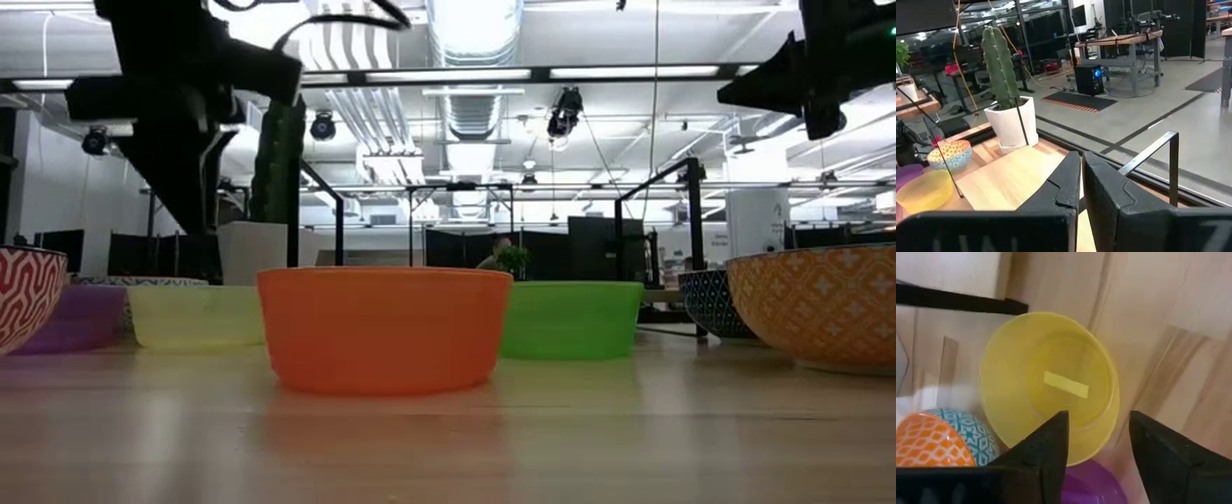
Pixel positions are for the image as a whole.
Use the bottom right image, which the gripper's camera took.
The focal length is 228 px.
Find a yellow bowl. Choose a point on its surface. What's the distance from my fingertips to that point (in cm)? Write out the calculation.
Where the fingertips would meet: pixel (1100, 420), depth: about 11.0 cm
Yellow bowl: pixel (1050, 385), depth: about 22.2 cm
Forward = object depth - fingertip depth = 22.2 - 11.0 = 11.2 cm
Right of the fingertips: about -3.8 cm
Down from the fingertips: about -1.4 cm
Total distance = sqrt(forward^2 + right^2 + down^2) = sqrt(11.2^2 + (-3.8)^2 + (-1.4)^2) = 11.9 cm
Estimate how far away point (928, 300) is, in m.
0.130
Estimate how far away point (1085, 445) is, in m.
0.192
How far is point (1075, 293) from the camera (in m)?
0.196
